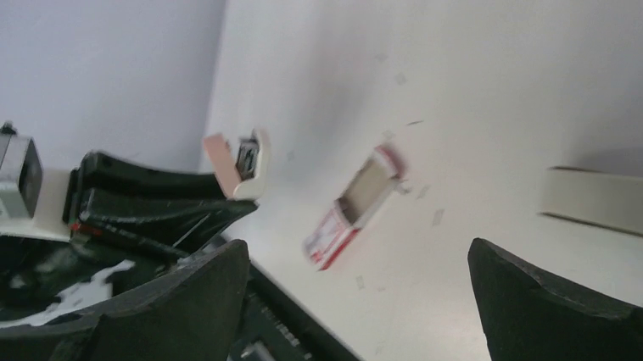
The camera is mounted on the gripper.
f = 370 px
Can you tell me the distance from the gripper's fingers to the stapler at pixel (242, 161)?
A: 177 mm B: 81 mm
A
